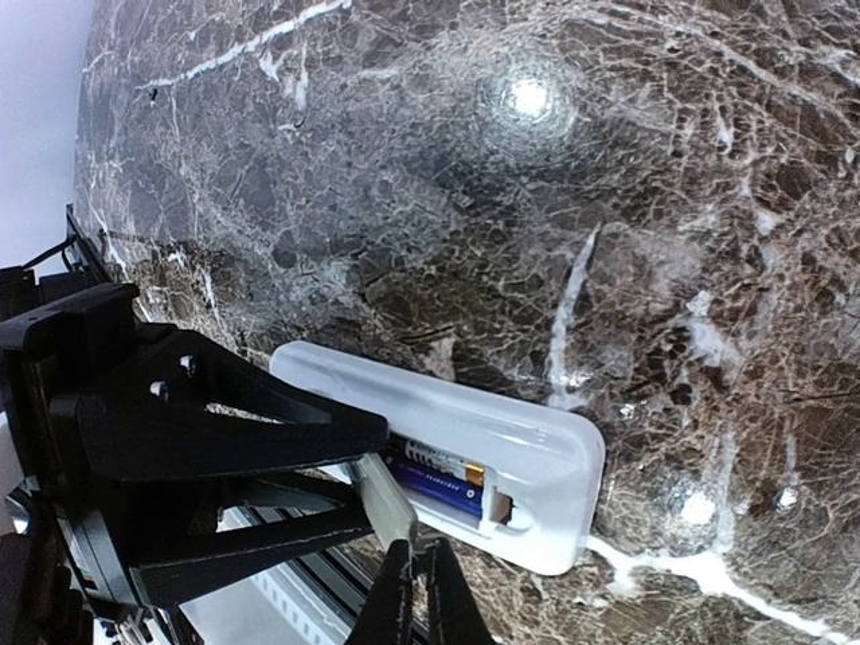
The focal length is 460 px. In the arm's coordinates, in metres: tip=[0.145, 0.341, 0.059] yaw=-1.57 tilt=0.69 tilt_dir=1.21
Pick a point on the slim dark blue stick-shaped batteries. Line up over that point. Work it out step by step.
Slim dark blue stick-shaped batteries: at (444, 488)
Where the gripper would land: (489, 496)
Offset right in the image ≈ -0.016 m
Offset up in the image ≈ -0.004 m
Image right, in the arm's axes = (cos(yaw), sin(yaw)) = (cos(-1.57), sin(-1.57)) = (0.001, -1.000)
Image up, in the arm's axes = (-sin(yaw), cos(yaw)) = (1.000, 0.001)
Move = offset right * image right + offset up * image up = -0.016 * (0.001, -1.000) + (-0.004) * (1.000, 0.001) = (-0.004, 0.016) m
Target = tip + move = (0.145, 0.341) + (-0.004, 0.016) = (0.141, 0.357) m
Length of the move = sqrt((-0.004)^2 + 0.016^2) = 0.016 m
Lined up already (within 0.02 m)? 0.016 < 0.02, so yes
